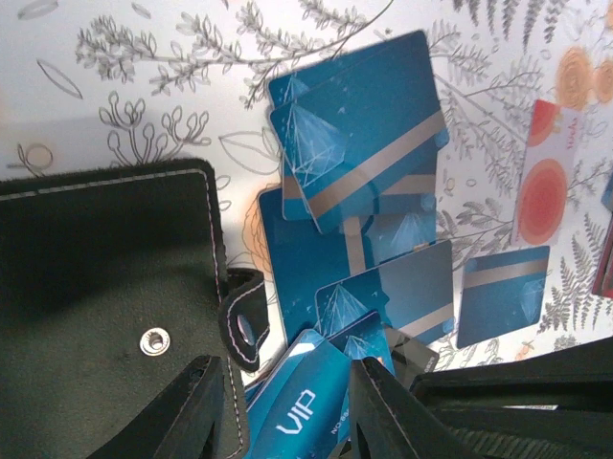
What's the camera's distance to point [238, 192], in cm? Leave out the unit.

15.2

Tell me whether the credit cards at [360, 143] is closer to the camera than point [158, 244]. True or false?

False

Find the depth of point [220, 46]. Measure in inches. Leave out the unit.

5.5

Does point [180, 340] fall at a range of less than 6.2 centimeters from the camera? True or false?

False

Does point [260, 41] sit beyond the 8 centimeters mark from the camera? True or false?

True

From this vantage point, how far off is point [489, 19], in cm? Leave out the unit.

21.0

